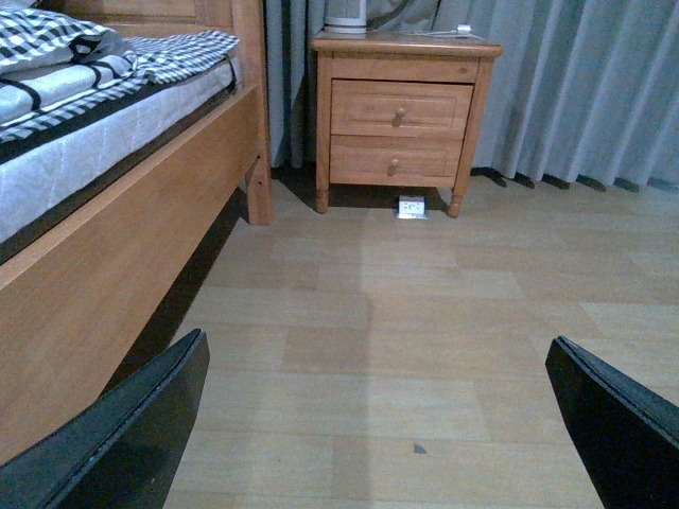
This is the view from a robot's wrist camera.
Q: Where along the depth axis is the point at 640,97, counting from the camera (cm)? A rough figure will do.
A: 140 centimeters
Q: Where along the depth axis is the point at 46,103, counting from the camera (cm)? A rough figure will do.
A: 38 centimeters
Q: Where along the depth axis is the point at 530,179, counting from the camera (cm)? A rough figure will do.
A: 161 centimeters
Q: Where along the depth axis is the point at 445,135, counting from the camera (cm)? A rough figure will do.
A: 118 centimeters
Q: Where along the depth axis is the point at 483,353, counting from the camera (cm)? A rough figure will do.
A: 83 centimeters
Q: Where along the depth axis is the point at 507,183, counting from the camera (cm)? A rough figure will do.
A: 159 centimeters
